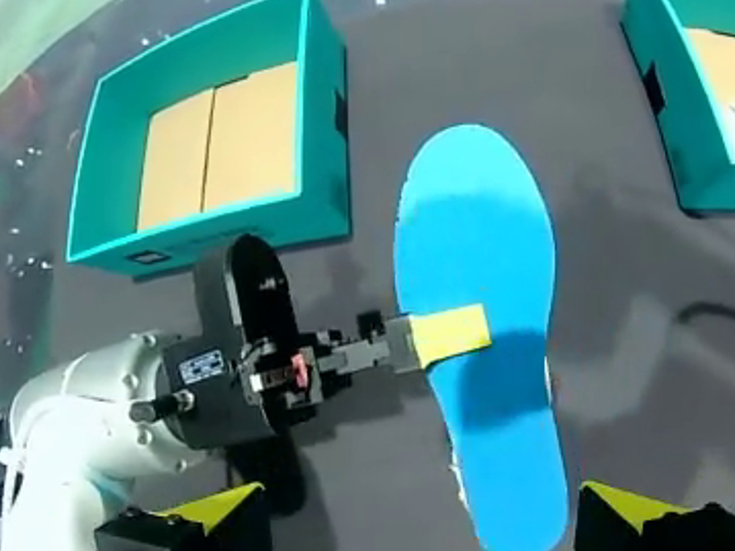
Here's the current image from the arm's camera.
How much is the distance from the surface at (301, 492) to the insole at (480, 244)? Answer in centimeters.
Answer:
Around 41.3 centimeters, point to point.
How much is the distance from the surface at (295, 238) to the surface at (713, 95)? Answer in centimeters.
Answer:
Around 48.4 centimeters, point to point.
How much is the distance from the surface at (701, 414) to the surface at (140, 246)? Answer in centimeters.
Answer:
Around 68.4 centimeters, point to point.
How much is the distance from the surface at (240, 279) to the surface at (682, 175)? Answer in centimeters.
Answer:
Around 46.5 centimeters, point to point.
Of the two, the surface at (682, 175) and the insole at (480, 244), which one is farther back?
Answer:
The surface at (682, 175) is further.
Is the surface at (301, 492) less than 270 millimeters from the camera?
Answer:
No
